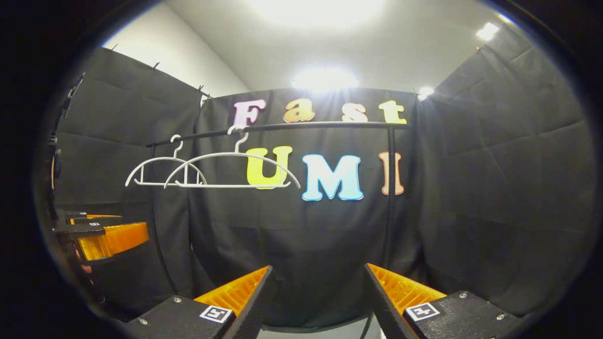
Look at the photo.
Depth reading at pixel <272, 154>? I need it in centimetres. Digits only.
119.2
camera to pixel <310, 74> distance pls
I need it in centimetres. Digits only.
259.7
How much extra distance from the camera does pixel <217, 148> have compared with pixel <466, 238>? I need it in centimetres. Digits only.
71.5
